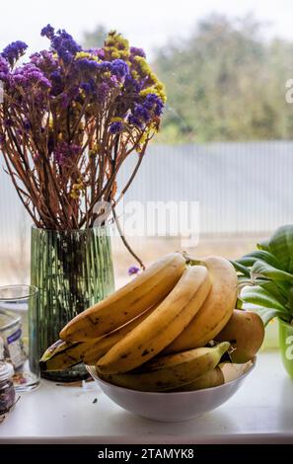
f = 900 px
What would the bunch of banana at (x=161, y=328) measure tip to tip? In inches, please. I make the bunch of banana at (x=161, y=328) about 10.2 inches.
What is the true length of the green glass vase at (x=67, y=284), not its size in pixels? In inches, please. 8.1 inches end to end.
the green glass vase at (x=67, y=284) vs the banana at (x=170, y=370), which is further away The green glass vase lies farther out.
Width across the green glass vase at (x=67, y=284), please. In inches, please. 4.1 inches wide.
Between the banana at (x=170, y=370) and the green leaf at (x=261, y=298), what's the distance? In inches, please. The distance is about 7.5 inches.
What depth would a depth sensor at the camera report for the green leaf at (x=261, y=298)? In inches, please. 46.0 inches or so.
